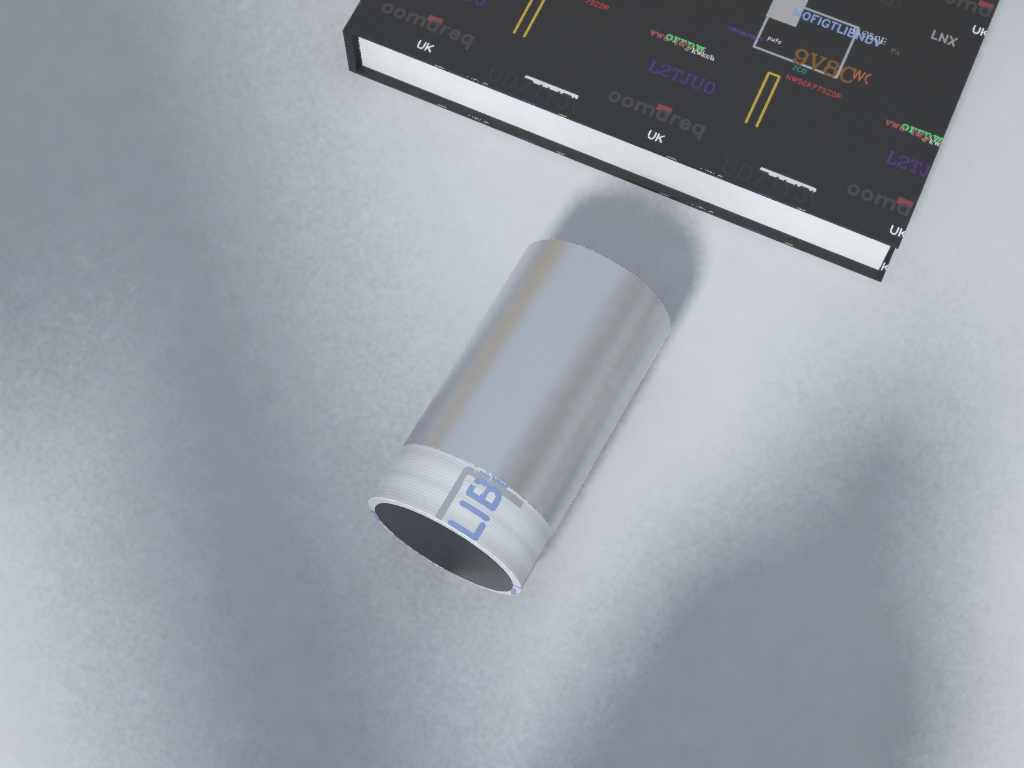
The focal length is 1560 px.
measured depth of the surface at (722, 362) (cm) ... 32.2
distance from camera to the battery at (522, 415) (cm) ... 28.3
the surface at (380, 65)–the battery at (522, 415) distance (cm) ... 10.3
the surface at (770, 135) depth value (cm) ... 32.4
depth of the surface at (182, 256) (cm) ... 33.1
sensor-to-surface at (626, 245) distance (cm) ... 33.3
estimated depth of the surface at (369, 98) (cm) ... 34.6
